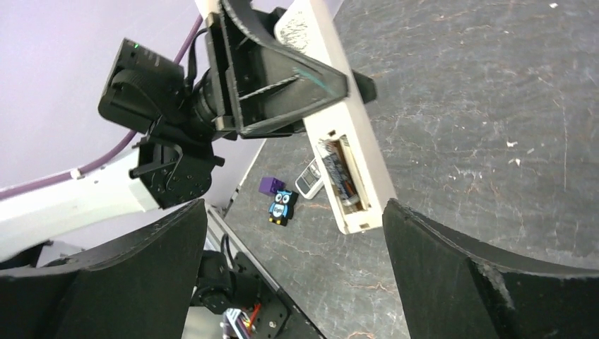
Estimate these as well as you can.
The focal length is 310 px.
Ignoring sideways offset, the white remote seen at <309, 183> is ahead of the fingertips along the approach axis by twenty-six centimetres.
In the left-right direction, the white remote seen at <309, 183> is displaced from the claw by two centimetres to the right.
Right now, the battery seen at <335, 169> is four centimetres from the gripper tips.
